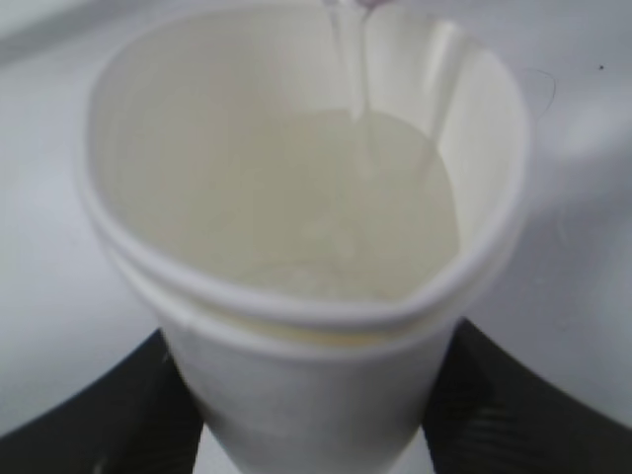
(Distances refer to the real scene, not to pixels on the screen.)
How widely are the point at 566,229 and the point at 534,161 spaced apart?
3.5 centimetres

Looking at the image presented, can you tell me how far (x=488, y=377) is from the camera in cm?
7.8

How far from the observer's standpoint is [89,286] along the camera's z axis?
0.229m

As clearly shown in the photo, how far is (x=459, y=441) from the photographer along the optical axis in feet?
0.284

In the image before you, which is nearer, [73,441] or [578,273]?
[73,441]

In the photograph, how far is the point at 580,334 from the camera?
0.538 ft

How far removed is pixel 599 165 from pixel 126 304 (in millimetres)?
210

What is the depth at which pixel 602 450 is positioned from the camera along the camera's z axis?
6.0cm

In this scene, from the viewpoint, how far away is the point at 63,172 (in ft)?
0.919

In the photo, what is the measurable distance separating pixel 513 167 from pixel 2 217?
0.266 metres

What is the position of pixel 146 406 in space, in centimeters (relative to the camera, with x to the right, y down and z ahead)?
(-2.6, 2.8, 7.3)

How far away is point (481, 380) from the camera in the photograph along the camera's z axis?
7.9 centimetres

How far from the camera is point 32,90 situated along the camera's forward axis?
1.115ft

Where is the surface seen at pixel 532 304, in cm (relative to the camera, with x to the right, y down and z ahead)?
(7.6, 3.1, 17.4)

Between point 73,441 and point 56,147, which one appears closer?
point 73,441

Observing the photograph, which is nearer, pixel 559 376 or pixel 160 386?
pixel 160 386

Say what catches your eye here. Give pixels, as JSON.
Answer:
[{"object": "cup", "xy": [306, 396]}]

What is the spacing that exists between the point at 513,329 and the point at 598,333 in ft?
0.086
